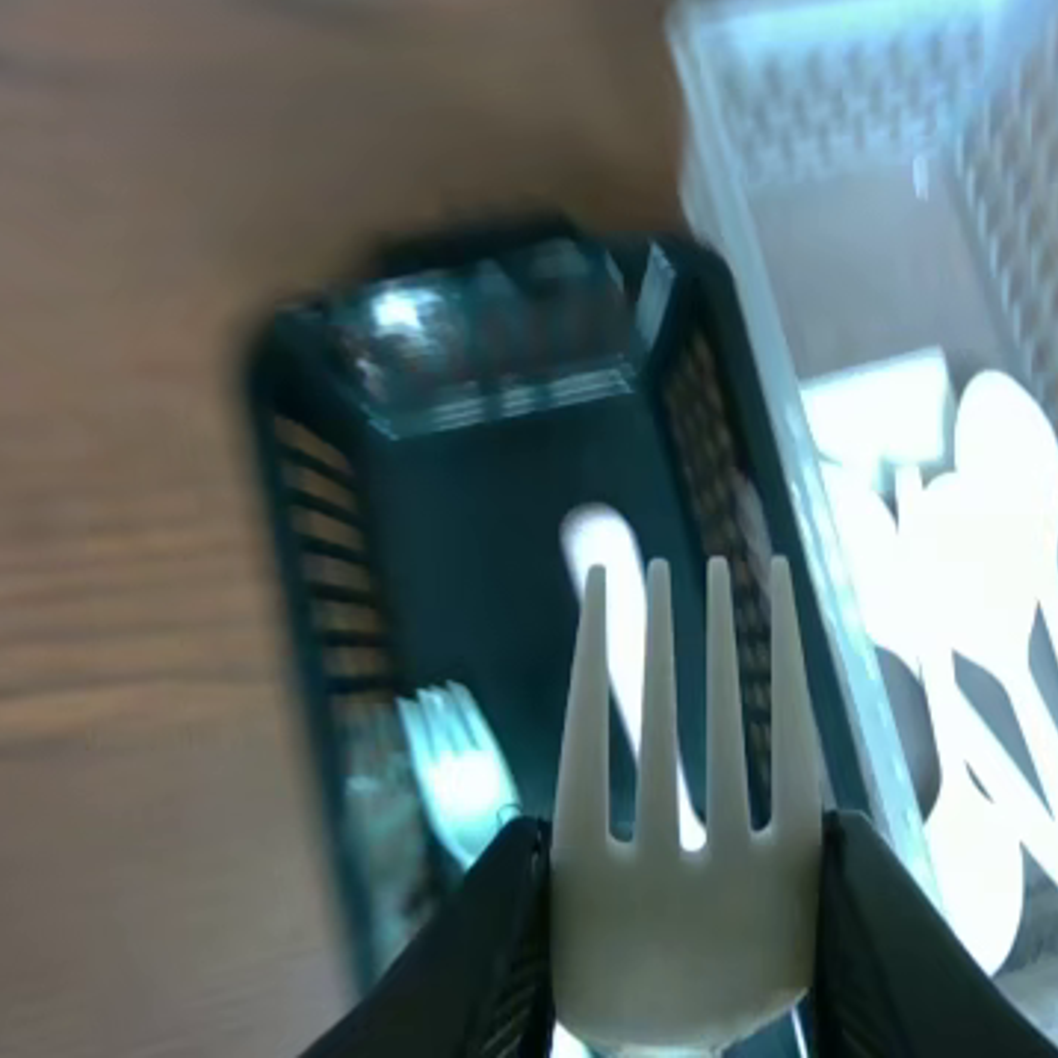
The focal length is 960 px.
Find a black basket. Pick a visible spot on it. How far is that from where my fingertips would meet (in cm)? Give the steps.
Where the fingertips would meet: pixel (650, 867), depth ≈ 9.5 cm
Black basket: pixel (506, 388), depth ≈ 31.4 cm
Forward = object depth − fingertip depth = 31.4 − 9.5 = 21.9 cm
Right of the fingertips ≈ -4.9 cm
Down from the fingertips ≈ -7.9 cm
Distance = √(forward² + right² + down²) = √(21.9² + (-4.9)² + (-7.9)²) = 23.8 cm
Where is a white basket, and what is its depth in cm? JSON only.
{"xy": [938, 196], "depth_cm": 34.9}
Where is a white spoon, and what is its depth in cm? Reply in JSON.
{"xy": [1012, 462], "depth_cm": 32.9}
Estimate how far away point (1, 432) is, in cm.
30.6
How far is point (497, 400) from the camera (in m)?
0.315
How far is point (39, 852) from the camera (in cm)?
29.1
